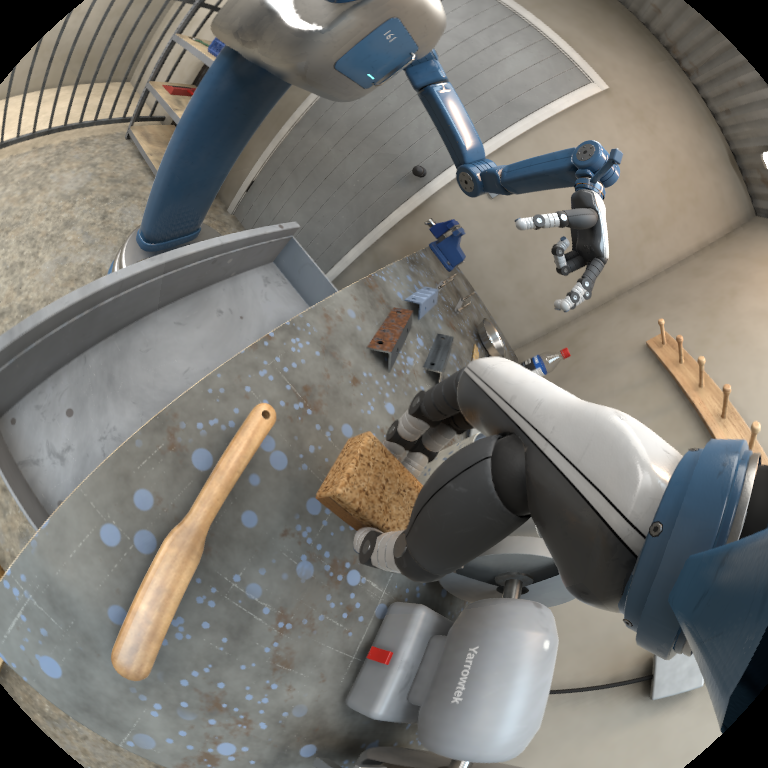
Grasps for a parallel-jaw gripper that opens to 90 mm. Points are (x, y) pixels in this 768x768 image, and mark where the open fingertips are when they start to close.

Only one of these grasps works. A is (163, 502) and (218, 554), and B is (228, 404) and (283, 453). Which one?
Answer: A

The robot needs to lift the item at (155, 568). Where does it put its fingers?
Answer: [[159, 515], [211, 550]]

